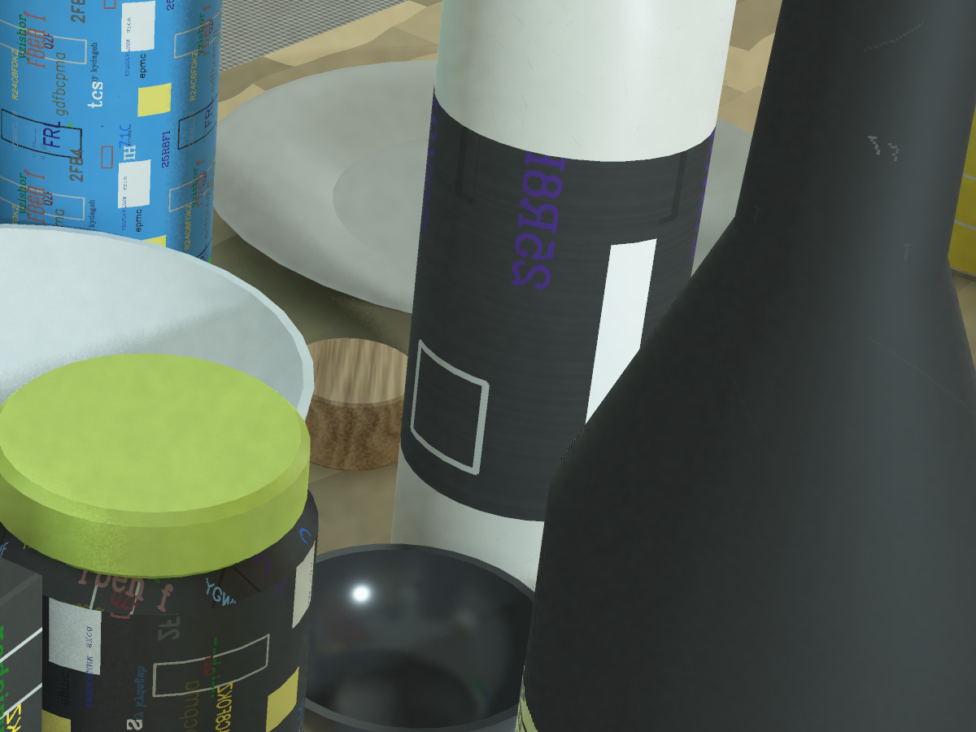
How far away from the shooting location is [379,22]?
104.0 cm

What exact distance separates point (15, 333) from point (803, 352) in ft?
1.354

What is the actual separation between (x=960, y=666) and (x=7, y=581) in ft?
0.540

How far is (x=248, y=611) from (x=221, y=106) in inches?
21.22

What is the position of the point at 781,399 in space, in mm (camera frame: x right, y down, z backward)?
(42, 5, -320)

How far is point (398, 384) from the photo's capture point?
0.702m

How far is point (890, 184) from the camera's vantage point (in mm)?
309

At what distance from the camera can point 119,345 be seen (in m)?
0.684

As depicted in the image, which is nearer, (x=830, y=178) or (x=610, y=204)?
(x=830, y=178)

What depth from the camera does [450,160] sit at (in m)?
0.580

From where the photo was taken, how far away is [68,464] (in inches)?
16.57

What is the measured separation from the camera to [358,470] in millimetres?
702

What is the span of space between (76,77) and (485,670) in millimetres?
216

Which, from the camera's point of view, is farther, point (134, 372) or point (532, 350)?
point (532, 350)

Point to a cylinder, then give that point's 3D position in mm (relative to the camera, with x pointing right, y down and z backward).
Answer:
(355, 403), at (-41, 12, -689)

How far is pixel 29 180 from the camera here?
0.683 meters

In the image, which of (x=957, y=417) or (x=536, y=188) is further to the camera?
(x=536, y=188)

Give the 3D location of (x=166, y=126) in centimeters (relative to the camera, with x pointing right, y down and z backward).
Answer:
(-9.9, -7.3, -68.0)
